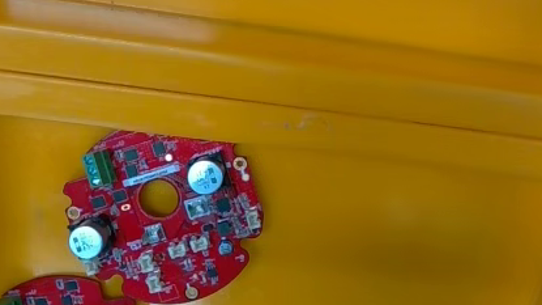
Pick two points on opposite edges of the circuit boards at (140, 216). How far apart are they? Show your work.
Physical size ≈ 9.4 cm
Edges: (68, 208), (260, 231)
Size in the image = √((260 - 68)² + (231 - 208)²) = 193 px
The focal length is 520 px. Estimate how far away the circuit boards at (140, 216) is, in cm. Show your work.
Depth = focal length × physical size / size in the image = 520 × 9.4 / 193 = 25.3 cm
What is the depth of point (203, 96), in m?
0.17
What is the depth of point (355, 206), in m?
0.26
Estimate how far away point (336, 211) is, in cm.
25.9
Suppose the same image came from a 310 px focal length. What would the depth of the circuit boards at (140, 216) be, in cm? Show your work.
Depth = focal length × physical size / size in the image = 310 × 9.4 / 193 = 15.1 cm
